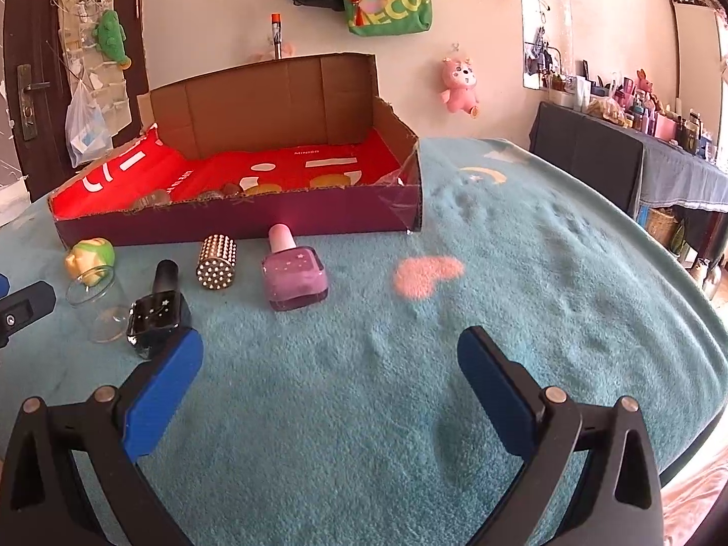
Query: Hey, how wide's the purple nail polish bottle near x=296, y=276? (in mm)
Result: 34 mm
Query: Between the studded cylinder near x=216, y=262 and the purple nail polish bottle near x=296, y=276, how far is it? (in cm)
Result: 5.3 cm
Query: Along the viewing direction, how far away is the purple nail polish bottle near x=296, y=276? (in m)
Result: 0.168 m
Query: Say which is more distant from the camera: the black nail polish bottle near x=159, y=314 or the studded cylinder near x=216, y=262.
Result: the studded cylinder
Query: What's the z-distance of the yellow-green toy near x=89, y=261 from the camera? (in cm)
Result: 18.5 cm
